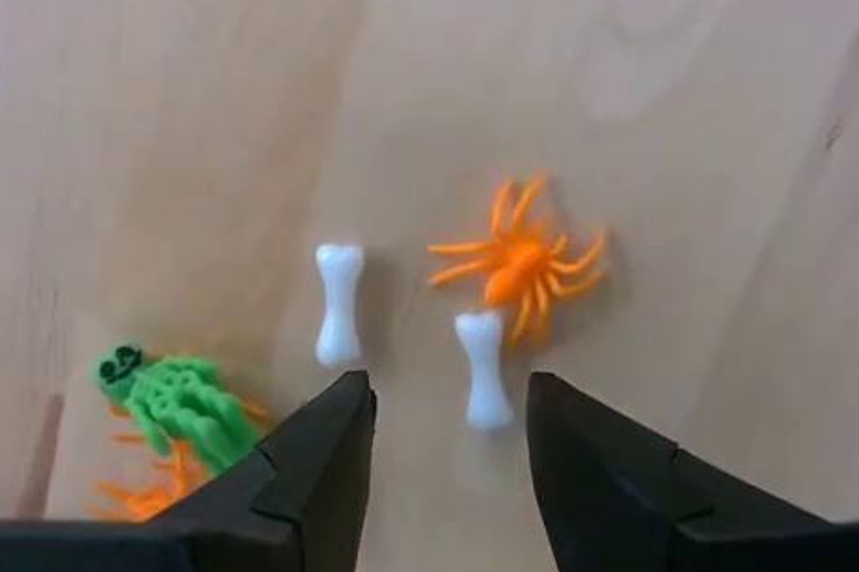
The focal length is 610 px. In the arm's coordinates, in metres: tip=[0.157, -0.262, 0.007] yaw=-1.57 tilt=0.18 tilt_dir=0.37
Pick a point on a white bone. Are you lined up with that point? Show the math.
White bone: at (341, 258)
Where the gripper would land: (455, 376)
Offset right in the picture ≈ -0.023 m
Offset up in the picture ≈ 0.025 m
Picture right, in the arm's axes = (cos(yaw), sin(yaw)) = (cos(-1.57), sin(-1.57)) = (0.001, -1.000)
Picture up, in the arm's axes = (-sin(yaw), cos(yaw)) = (1.000, 0.001)
Move = offset right × picture right + offset up × picture up = -0.023 × (0.001, -1.000) + 0.025 × (1.000, 0.001) = (0.025, 0.023) m
Goal = tip + move = (0.157, -0.262) + (0.025, 0.023) = (0.182, -0.239) m
Distance to move = √(0.025² + 0.023²) = 0.034 m
Lined up (within 0.02 m)? 0.034 ≥ 0.02, so no
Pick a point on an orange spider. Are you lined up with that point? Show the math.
Orange spider: at (522, 263)
Where the gripper would land: (455, 376)
Offset right in the picture ≈ 0.013 m
Offset up in the picture ≈ 0.024 m
Picture right, in the arm's axes = (cos(yaw), sin(yaw)) = (cos(-1.57), sin(-1.57)) = (0.001, -1.000)
Picture up, in the arm's axes = (-sin(yaw), cos(yaw)) = (1.000, 0.001)
Move = offset right × picture right + offset up × picture up = 0.013 × (0.001, -1.000) + 0.024 × (1.000, 0.001) = (0.024, -0.013) m
Goal = tip + move = (0.157, -0.262) + (0.024, -0.013) = (0.181, -0.275) m
Distance to move = √(0.024² + (-0.013)²) = 0.027 m
Lined up (within 0.02 m)? 0.027 ≥ 0.02, so no
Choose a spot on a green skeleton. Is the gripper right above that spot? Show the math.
Green skeleton: at (179, 407)
Where the gripper would land: (455, 376)
Offset right in the picture ≈ -0.054 m
Offset up in the picture ≈ -0.003 m
Picture right, in the arm's axes = (cos(yaw), sin(yaw)) = (cos(-1.57), sin(-1.57)) = (0.001, -1.000)
Picture up, in the arm's axes = (-sin(yaw), cos(yaw)) = (1.000, 0.001)
Move = offset right × picture right + offset up × picture up = -0.054 × (0.001, -1.000) + (-0.003) × (1.000, 0.001) = (-0.003, 0.054) m
Goal = tip + move = (0.157, -0.262) + (-0.003, 0.054) = (0.154, -0.208) m
Distance to move = √((-0.003)² + 0.054²) = 0.054 m
Lined up (within 0.02 m)? 0.054 ≥ 0.02, so no
